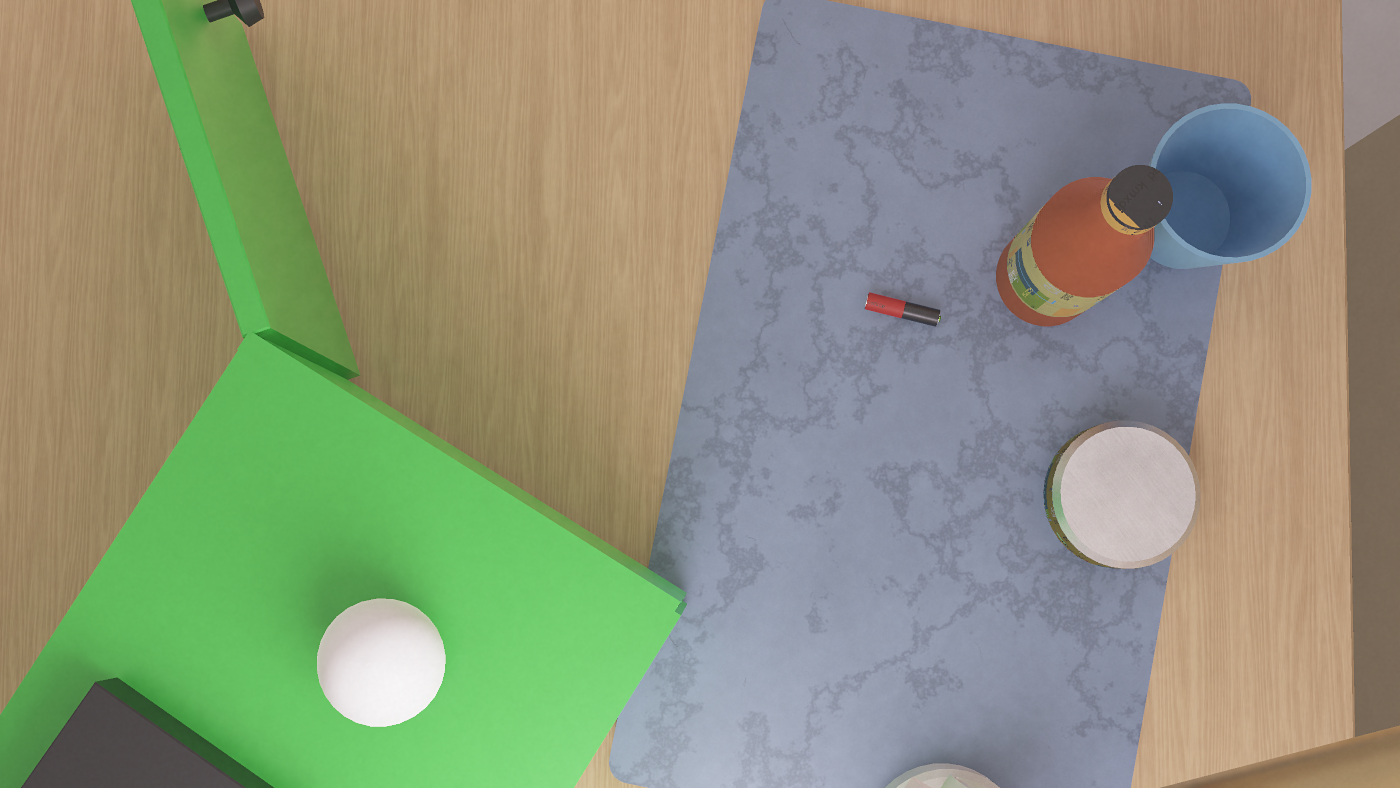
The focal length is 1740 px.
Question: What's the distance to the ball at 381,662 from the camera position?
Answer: 752 millimeters, roughly.

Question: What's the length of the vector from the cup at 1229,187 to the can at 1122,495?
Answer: Estimated: 198 millimeters.

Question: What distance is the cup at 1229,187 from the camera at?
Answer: 1030 millimeters, roughly.

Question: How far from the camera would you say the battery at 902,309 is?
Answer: 1029 millimeters.

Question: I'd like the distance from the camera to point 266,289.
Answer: Maybe 846 millimeters.

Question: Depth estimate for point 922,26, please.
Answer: 1056 millimeters, roughly.

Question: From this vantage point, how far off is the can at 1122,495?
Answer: The can at 1122,495 sits about 993 millimeters away.

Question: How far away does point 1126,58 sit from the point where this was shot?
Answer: Roughly 1056 millimeters.

